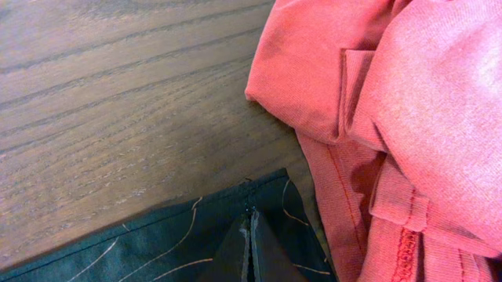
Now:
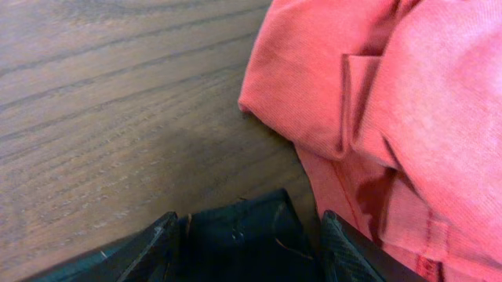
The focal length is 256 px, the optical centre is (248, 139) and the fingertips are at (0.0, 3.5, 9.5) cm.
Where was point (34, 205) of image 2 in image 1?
[63, 184]
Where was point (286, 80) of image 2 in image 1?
[289, 72]
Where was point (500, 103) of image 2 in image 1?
[477, 94]
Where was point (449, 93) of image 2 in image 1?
[433, 85]
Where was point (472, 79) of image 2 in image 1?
[454, 72]
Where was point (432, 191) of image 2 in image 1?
[414, 170]
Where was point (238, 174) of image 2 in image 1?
[245, 157]
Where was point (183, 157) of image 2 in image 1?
[194, 141]
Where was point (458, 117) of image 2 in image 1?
[440, 105]
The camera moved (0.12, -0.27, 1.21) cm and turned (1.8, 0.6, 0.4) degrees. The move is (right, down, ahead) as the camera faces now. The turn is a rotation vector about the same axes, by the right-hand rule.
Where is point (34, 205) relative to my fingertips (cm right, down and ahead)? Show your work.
Match in image 1: (63, 184)
Lens distortion: small
Without the rotation = (63, 184) rotated by (-1.8, -0.6, -0.4) degrees = (58, 194)
Shift in x = 58 - 34 = 24 px
Pixels from centre = 58 - 248 = -190 px
Depth = (focal length · move right - pixels from centre · move ahead) / shift = (256 · 0.12 - (-190) · 1.21) / 24 = (30.72 - (-229.9)) / 24 = 260.62 / 24 = 10.9 cm
Right of the camera = (x - centre x) · depth / focal length = (34 - 248) · 10.9 / 256 = -9.1 cm
Down from the camera = (y - centre y) · depth / focal length = (205 - 139) · 10.9 / 256 = 2.8 cm
From the fingertips = (right, down, depth) - fingertips = (-9.1, 2.8, 10.9) - (0.0, 3.5, 9.5) = (-9.1, -0.7, 1.4) cm
If I closed now, would that point be between the fingertips? no
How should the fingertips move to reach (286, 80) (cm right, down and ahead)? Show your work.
Match in image 1: (289, 72)
Lens distortion: small
Without the rotation = (289, 72) rotated by (-1.8, -0.6, -0.4) degrees = (286, 80)
Shift in x = 286 - 286 = 0 px, too small to triangulate
Estimated depth ≈ 10.6 cm
Right of the camera = (x - centre x) · depth / focal length = (286 - 248) · 10.6 / 256 = 1.6 cm
Down from the camera = (y - centre y) · depth / focal length = (80 - 139) · 10.6 / 256 = -2.4 cm
From the fingertips = (right, down, depth) - fingertips = (1.6, -2.4, 10.6) - (0.0, 3.5, 9.5) = (1.6, -5.9, 1.1) cm
If I closed now, would that point be between the fingertips? no
